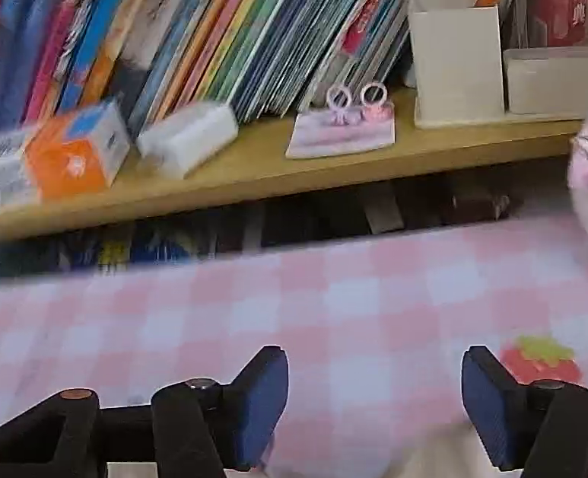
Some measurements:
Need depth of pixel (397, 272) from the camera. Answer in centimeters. The depth is 29.8 centimeters.
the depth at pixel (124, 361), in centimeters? I'd estimate 29.1 centimeters.
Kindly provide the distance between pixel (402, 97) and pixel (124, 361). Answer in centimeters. It's about 24.2 centimeters.
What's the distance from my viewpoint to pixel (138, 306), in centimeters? Somewhere near 32.6 centimeters.
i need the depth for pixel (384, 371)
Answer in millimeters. Roughly 248 millimeters from the viewpoint.
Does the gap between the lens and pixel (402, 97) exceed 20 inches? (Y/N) N
